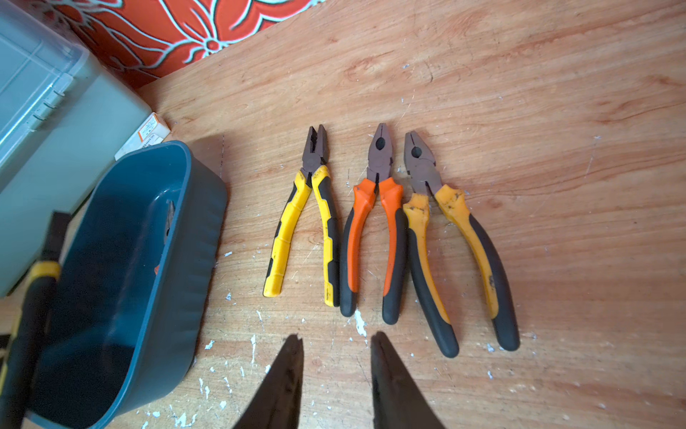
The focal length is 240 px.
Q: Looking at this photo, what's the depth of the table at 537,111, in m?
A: 0.202 metres
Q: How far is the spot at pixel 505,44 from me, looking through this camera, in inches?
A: 9.2 inches
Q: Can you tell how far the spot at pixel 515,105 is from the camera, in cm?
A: 21.0 centimetres
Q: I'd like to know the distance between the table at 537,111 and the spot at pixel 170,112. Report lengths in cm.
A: 52.6 centimetres
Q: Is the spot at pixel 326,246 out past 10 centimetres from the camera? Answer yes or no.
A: Yes
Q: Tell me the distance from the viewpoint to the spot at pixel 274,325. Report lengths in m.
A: 0.221 metres
